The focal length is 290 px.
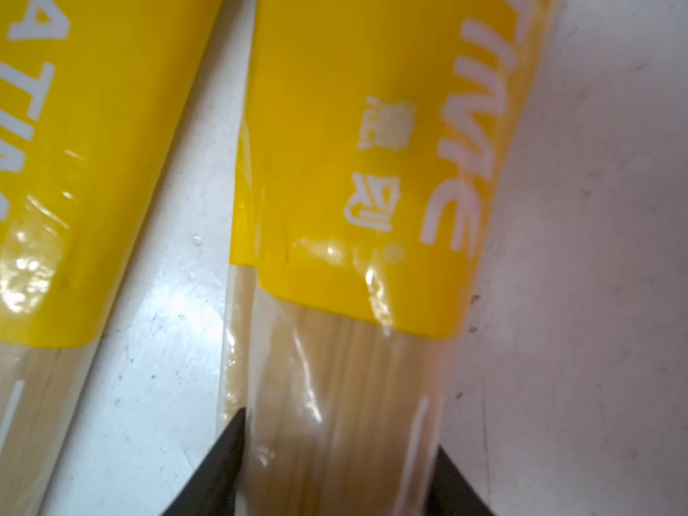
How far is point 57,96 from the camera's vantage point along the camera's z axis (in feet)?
0.214

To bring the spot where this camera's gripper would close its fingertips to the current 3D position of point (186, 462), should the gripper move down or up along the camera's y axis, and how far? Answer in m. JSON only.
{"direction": "down", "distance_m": 0.020}

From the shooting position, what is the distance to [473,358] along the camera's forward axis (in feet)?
0.327

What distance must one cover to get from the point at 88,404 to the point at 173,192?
0.263 ft

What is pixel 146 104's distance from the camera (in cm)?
7.2

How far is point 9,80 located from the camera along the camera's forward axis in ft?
0.208

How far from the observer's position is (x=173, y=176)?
9.2 centimetres

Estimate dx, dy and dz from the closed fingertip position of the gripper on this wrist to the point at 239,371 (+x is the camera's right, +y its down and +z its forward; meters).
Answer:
(-0.026, -0.014, 0.002)

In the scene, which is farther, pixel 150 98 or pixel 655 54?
pixel 655 54

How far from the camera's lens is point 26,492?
0.279 ft

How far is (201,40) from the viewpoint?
0.079m

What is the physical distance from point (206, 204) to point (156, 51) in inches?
1.59

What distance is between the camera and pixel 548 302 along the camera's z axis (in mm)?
99

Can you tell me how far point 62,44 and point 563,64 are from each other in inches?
5.37

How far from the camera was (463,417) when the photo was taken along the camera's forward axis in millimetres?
101

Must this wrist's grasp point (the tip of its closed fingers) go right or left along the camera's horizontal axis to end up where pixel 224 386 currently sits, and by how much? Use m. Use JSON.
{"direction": "left", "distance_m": 0.032}

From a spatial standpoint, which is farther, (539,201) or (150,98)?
(539,201)

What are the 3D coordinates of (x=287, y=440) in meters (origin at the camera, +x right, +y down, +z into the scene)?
(-0.013, 0.040, 0.066)

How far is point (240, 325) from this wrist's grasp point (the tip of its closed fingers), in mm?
38

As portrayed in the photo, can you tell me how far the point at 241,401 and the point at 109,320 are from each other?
0.054 m

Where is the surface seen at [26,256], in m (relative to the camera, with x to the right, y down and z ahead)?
(-0.086, -0.001, 0.070)

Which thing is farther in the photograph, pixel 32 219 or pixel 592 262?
pixel 592 262

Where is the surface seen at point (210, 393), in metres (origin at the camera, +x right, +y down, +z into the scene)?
(-0.048, 0.045, 0.099)

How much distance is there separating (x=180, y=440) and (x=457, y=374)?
100 millimetres

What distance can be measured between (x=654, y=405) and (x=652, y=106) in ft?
0.284
